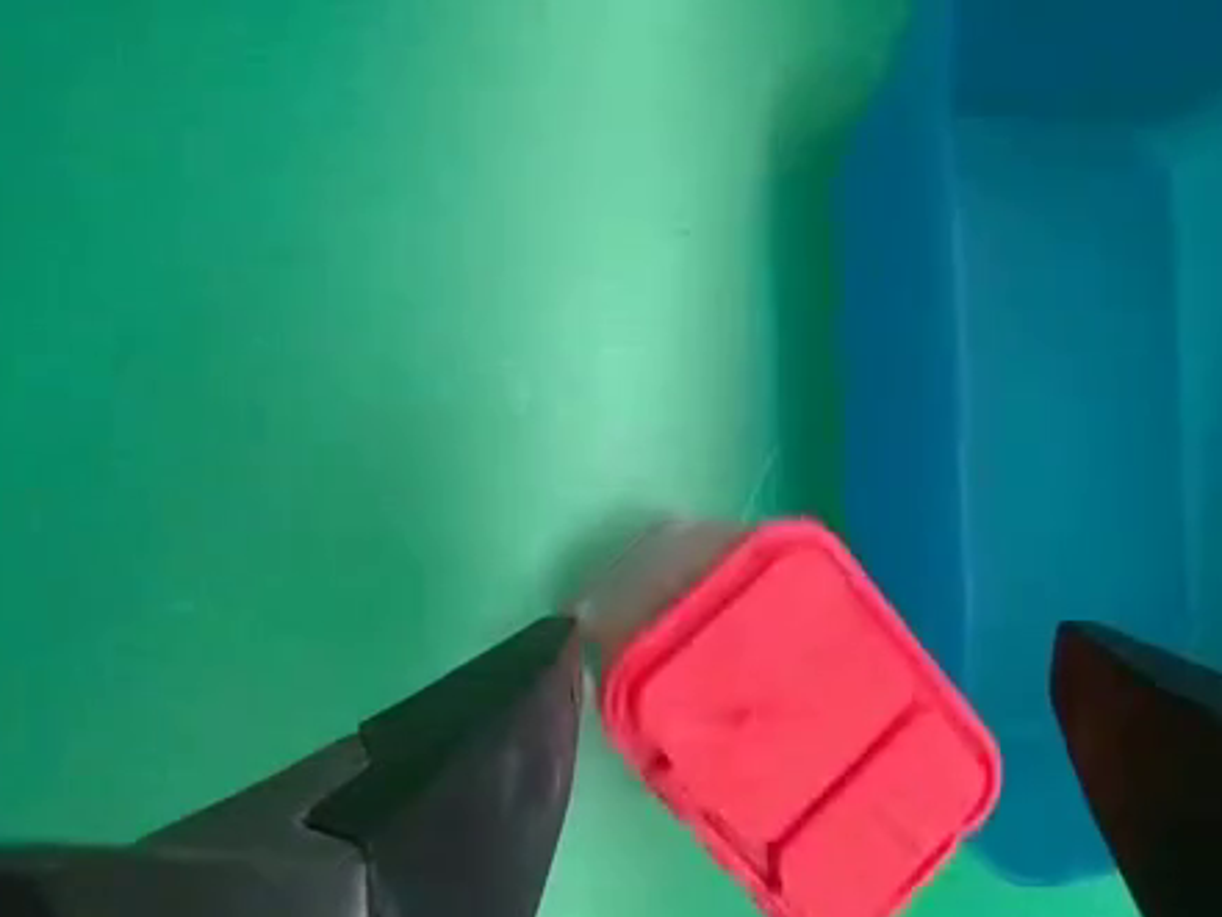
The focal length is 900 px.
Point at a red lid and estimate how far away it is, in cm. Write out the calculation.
Pixel: (799, 732)
Edge pixels: (700, 836), (914, 640)
Apparent span = √((914 − 700)² + (836 − 640)²) = 290 px
True span ≈ 4.5 cm
Distance from the camera = focal length × true span ÷ apparent span = 900 × 4.5 ÷ 290 = 14.0 cm
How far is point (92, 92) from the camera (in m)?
0.177
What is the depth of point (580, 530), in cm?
21.0
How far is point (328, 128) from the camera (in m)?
0.191
